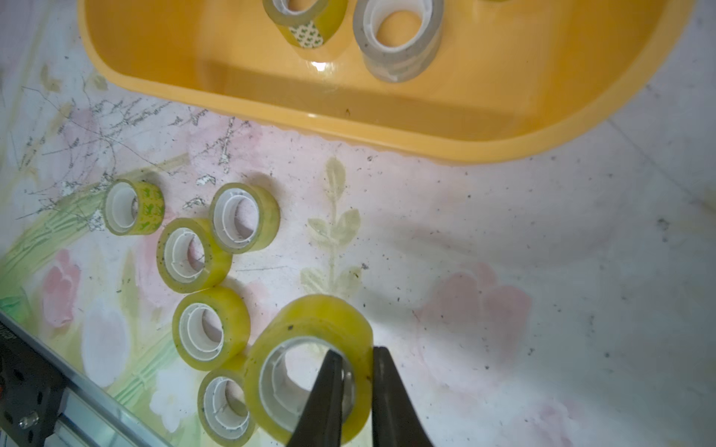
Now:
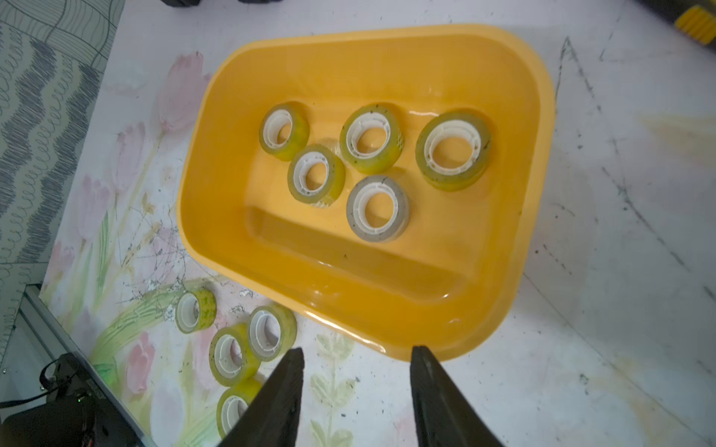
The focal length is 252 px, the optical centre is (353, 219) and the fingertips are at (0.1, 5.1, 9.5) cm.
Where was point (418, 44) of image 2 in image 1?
out of view
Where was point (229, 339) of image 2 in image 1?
[185, 235]
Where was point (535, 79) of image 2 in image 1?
out of view
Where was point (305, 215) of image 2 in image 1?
[288, 66]
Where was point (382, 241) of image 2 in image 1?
[408, 62]
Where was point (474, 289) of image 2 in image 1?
[535, 121]
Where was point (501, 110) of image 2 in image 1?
out of view
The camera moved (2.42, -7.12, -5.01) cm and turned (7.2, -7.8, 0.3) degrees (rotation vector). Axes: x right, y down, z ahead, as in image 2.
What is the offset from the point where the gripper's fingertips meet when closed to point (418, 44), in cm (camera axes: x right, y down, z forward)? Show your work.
Same point in image 1: out of view, so can't triangulate
Estimated depth: about 14.6 cm
Right of the camera: about 3.7 cm
Down from the camera: about -9.5 cm
Offset = (right, down, depth) - fingertips = (3.7, -9.5, 14.6) - (0.1, 5.1, 9.5) = (3.6, -14.6, 5.1) cm
Between the fingers? no
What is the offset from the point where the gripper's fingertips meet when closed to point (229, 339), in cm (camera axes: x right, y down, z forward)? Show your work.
Same point in image 1: (185, 235)
Lens distortion: small, but non-square pixels can throw off triangulation
Estimated depth: about 24.1 cm
Right of the camera: about -11.9 cm
Down from the camera: about 10.7 cm
Offset = (right, down, depth) - fingertips = (-11.9, 10.7, 24.1) - (0.1, 5.1, 9.5) = (-12.0, 5.6, 14.6) cm
Between the fingers? no
